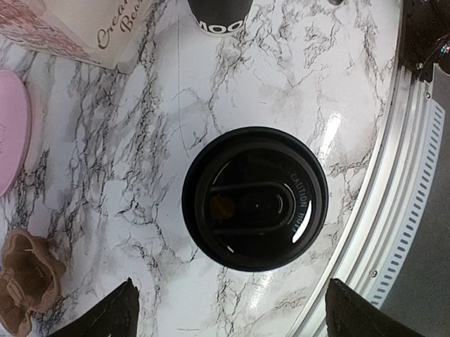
**Looking at the image, is the brown cup carrier situated on the gripper's left or right?**
left

**Operator question: is the black lid to the gripper's left in this view? (yes/no)**
no

**For alignment with the black lid, how much vertical motion in the tool frame does the gripper need? Answer in m. No need to be exact.**
up 0.03 m

**Which way, up or down in the wrist camera picture, should the jaws move so they point straight at the brown cup carrier?**
down

